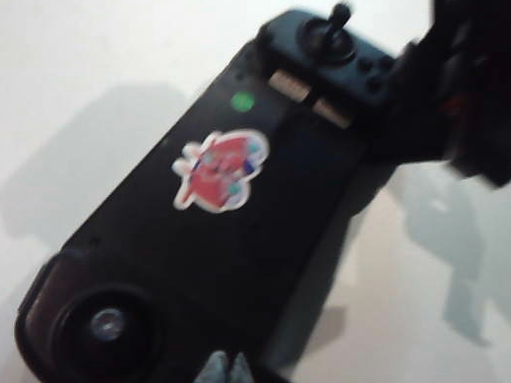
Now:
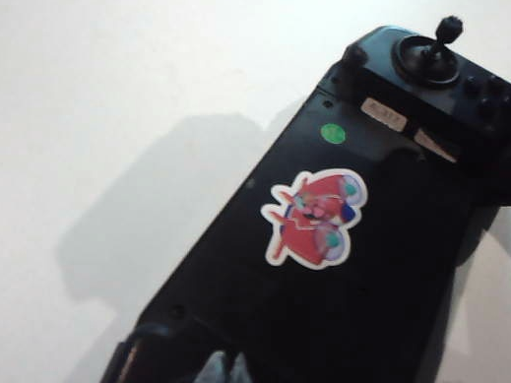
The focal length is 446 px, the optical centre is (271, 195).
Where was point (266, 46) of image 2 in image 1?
[194, 23]
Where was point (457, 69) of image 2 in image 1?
[352, 48]
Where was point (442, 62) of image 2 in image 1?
[338, 42]
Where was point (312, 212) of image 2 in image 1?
[217, 167]
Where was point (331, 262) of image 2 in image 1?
[230, 207]
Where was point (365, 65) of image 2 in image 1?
[273, 43]
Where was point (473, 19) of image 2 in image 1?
[392, 2]
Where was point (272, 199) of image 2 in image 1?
[183, 156]
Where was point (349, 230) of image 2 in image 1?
[248, 182]
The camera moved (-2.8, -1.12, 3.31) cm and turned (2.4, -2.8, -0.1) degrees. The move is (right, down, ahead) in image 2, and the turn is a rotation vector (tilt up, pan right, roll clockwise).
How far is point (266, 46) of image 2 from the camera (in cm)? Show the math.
Match in image 1: (194, 23)
Lens distortion: small
Without the rotation = (194, 23) rotated by (-2.4, 2.8, 0.1) degrees = (218, 45)
Shift in x = 218 − 266 = -48 px
Pixels from centre = 218 − 271 = -53 px
Depth = (focal length × move right − pixels from centre × move ahead) ÷ shift = (446 × (-2.8) − (-53) × 3.31) ÷ (-48) = (-1248.8 − (-175.43)) ÷ (-48) = -1073.37 ÷ (-48) = 22.4 cm
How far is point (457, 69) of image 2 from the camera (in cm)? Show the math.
Match in image 1: (352, 48)
Lens distortion: small
Without the rotation = (352, 48) rotated by (-2.4, 2.8, 0.1) degrees = (374, 67)
Shift in x = 374 − 457 = -83 px
Pixels from centre = 374 − 271 = 103 px
Depth = (focal length × move right − pixels from centre × move ahead) ÷ shift = (446 × (-2.8) − 103 × 3.31) ÷ (-83) = (-1248.8 − 340.93) ÷ (-83) = -1589.73 ÷ (-83) = 19.2 cm
